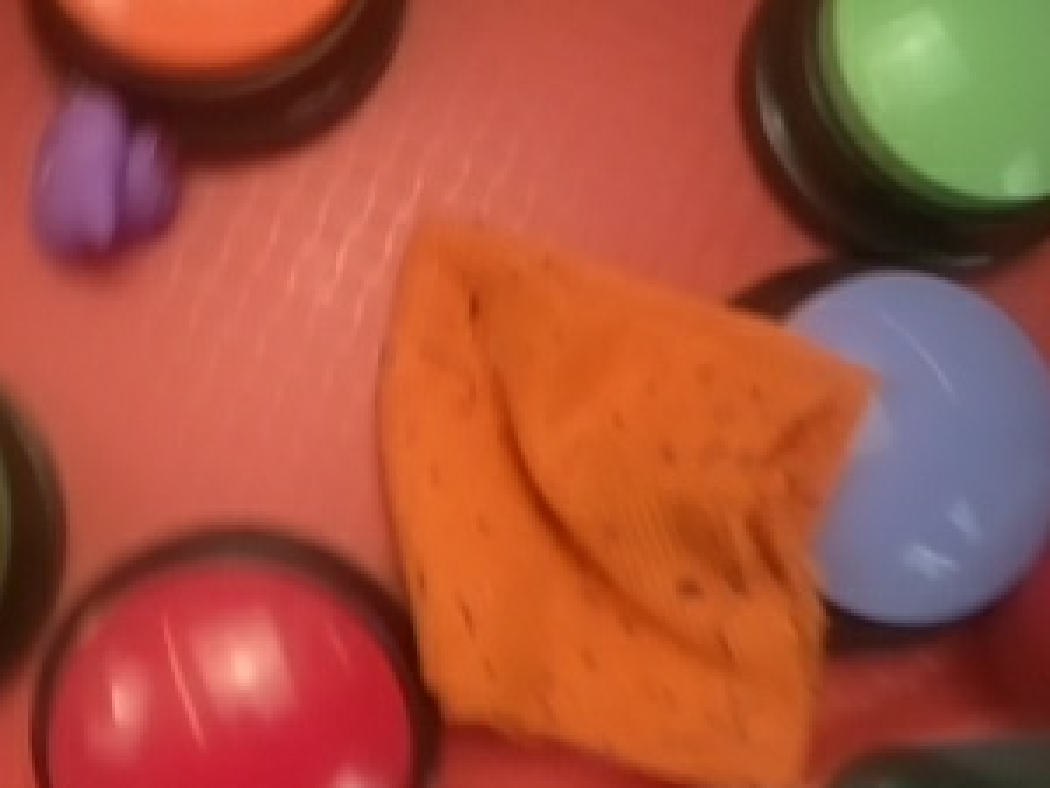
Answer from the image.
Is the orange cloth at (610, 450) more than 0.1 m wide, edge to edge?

nope

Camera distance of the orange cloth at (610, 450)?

roughly 0.224 m

